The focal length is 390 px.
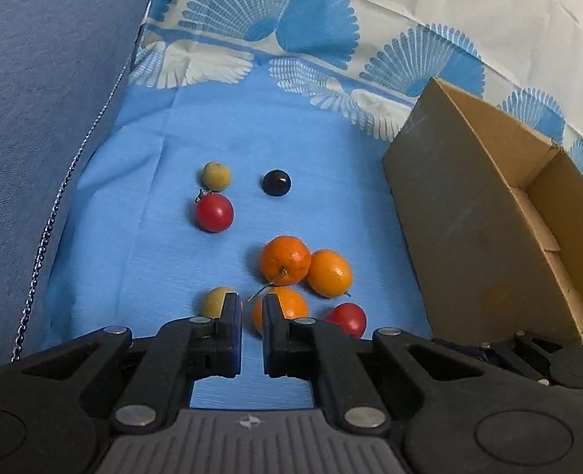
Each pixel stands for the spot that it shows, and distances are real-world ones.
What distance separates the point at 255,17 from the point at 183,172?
0.312 meters

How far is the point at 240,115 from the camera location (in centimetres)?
43.8

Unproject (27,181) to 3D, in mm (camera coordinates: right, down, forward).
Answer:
(-135, -27, 166)

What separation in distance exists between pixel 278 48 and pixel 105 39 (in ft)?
1.119

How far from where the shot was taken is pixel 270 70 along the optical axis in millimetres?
552

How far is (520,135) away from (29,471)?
0.600 metres

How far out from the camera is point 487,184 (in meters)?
0.311

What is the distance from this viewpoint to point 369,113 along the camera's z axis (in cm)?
54.6

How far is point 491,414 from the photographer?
6.0 cm

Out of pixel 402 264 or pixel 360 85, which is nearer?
pixel 402 264

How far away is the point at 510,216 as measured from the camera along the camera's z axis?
0.919ft

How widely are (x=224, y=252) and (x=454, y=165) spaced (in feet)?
0.770

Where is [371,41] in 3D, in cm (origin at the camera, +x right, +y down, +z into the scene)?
(13.3, -30.7, 55.9)

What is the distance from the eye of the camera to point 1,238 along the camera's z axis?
141 mm

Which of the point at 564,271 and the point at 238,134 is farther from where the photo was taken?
the point at 564,271

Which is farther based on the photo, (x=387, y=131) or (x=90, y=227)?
(x=387, y=131)

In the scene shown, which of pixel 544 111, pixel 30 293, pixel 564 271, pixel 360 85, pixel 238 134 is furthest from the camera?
pixel 544 111

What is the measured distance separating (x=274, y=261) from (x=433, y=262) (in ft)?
0.544

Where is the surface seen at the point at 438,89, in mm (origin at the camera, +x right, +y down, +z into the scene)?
(171, -163, 401)

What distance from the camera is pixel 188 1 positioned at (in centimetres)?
46.4

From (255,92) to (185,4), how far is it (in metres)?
0.172

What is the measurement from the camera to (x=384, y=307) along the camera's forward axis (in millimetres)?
340

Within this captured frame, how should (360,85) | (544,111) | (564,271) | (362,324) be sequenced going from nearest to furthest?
(362,324) < (564,271) < (360,85) < (544,111)
